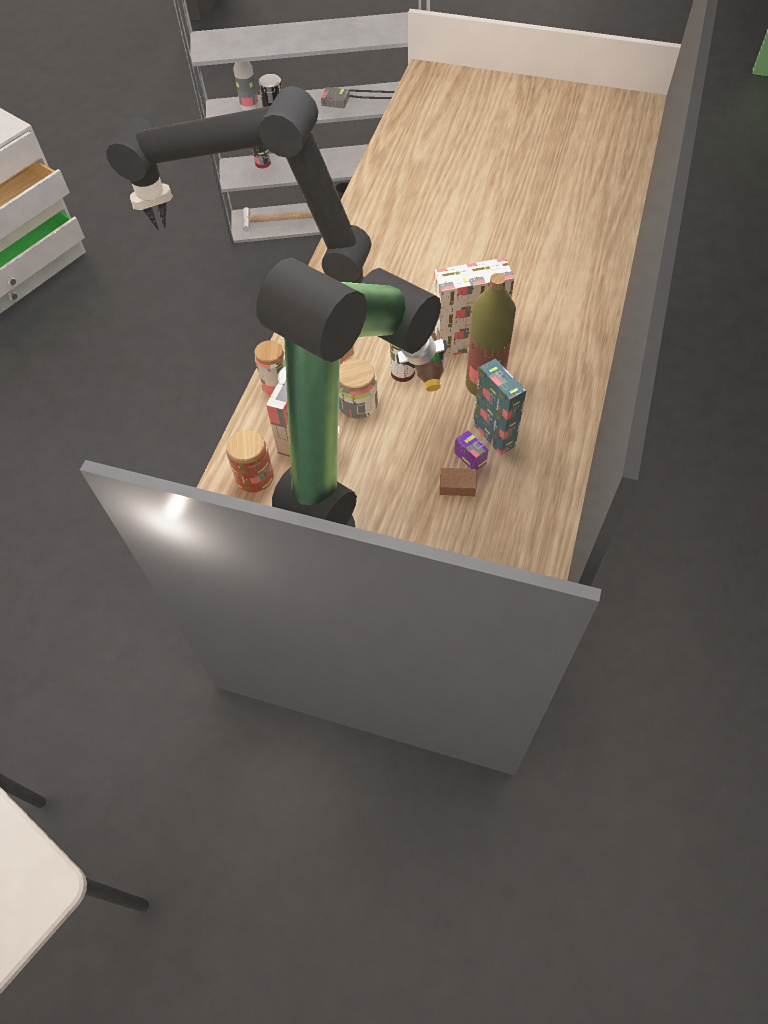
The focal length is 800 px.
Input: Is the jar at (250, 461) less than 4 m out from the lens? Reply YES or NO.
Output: YES
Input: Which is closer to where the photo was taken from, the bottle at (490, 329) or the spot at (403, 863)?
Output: the bottle at (490, 329)
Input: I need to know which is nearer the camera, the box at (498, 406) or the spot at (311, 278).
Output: the spot at (311, 278)
